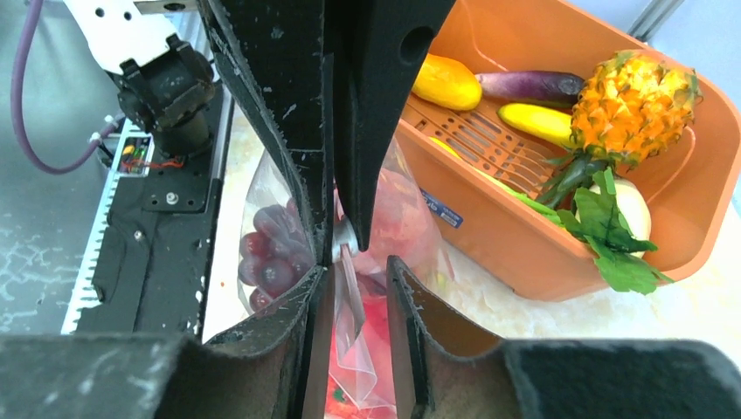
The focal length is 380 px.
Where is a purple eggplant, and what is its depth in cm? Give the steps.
Location: (528, 85)
Edges: (528, 103), (530, 71)
Size in pixels = sqrt((530 - 528)**2 + (103 - 71)**2) = 32 px
Real size ~ 3.9 cm
Distance from the camera = focal length * real size / size in pixels = 380 * 3.9 / 32 = 46.3 cm
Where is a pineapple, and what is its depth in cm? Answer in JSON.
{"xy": [633, 96], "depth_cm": 33.6}
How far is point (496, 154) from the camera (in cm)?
50.8
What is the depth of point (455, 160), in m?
0.309
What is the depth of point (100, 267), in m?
0.397
